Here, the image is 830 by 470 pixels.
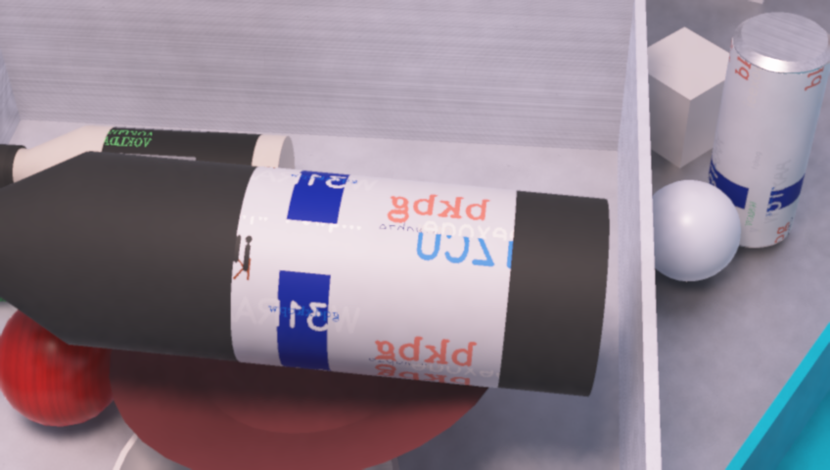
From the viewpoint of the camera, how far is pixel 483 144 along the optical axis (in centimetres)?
85.7

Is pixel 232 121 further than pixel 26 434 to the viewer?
Yes

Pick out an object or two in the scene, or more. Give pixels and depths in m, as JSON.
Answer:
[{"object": "can", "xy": [769, 120], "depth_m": 0.719}]

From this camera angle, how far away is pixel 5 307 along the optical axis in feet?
2.50

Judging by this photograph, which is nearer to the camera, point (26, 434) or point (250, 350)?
point (250, 350)

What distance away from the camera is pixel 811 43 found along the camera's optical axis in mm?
708

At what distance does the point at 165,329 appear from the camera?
576mm

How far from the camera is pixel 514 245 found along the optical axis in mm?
561

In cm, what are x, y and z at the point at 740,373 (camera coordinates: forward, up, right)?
(72.0, -7.4, 17.4)

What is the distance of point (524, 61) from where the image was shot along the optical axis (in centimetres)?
81.0

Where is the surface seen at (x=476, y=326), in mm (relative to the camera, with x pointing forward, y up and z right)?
(559, -38, 25)

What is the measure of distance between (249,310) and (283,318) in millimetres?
15

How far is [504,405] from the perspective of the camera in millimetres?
703

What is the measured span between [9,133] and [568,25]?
0.36m

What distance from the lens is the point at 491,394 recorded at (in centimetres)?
70.9

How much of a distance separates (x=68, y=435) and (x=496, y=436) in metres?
0.22

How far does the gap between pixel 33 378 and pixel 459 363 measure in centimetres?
22.1

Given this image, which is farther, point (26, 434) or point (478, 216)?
point (26, 434)
